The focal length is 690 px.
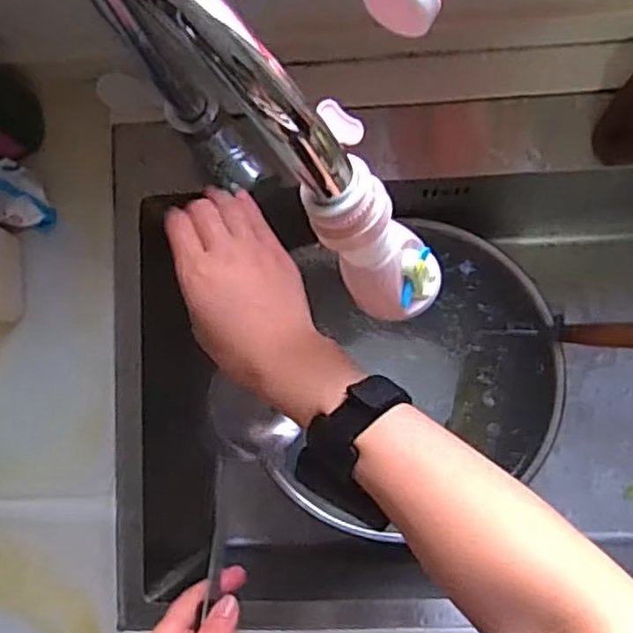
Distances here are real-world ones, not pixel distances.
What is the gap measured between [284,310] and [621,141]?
35.1cm

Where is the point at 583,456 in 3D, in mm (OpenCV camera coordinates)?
(304, 162, 762)

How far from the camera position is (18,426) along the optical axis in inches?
24.51

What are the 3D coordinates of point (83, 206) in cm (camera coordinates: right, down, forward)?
(-21.2, -9.7, 64.8)

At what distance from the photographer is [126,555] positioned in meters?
0.598

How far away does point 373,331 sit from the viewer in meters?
0.697

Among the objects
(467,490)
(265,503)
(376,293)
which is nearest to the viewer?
(467,490)

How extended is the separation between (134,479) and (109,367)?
10.2cm

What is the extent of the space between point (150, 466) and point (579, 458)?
0.473 m

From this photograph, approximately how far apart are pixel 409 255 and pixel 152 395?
1.099 feet

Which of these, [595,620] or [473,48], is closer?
[595,620]

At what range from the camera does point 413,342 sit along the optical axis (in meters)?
0.686

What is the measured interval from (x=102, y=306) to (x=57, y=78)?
20.9 cm

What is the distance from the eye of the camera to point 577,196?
750 mm

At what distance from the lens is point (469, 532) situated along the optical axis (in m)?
0.315

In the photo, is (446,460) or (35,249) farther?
(35,249)

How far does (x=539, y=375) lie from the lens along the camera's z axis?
66.6 centimetres

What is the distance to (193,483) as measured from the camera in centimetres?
63.1

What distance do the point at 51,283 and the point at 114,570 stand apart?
26.3cm

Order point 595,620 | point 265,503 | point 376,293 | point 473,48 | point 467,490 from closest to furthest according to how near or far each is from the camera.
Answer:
point 595,620 < point 467,490 < point 376,293 < point 473,48 < point 265,503

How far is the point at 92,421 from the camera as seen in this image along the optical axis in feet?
2.023

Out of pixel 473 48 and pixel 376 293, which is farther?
pixel 473 48

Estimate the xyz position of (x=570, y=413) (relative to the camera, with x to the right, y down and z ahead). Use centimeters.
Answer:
(29.2, 11.3, 76.9)
